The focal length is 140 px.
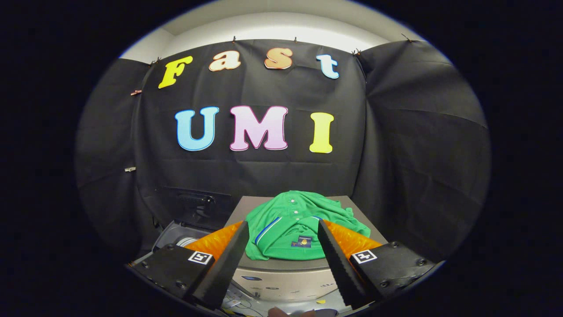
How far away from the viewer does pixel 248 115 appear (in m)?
0.808

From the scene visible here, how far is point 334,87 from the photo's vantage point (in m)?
0.817

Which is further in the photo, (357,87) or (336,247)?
(357,87)

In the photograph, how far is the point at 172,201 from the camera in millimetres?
471

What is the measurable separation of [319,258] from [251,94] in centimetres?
94.1

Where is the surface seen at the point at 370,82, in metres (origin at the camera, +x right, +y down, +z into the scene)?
(0.577, -0.639, 0.695)

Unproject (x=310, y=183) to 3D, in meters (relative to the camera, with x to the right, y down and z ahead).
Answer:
(0.169, 0.145, 0.951)

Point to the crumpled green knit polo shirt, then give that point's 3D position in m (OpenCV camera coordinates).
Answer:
[298,224], at (0.028, 0.141, 0.271)

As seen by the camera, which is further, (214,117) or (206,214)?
(214,117)

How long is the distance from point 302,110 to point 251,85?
0.378 metres

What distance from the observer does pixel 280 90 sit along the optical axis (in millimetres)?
803

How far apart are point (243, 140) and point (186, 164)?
0.432m

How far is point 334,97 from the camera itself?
0.832 meters

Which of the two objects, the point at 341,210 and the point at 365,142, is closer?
the point at 341,210

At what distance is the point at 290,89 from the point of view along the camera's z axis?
0.806m

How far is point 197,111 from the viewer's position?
0.746m

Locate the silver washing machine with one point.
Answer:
[281, 275]

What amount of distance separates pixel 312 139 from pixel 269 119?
0.304 meters

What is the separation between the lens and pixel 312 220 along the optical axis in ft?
0.919
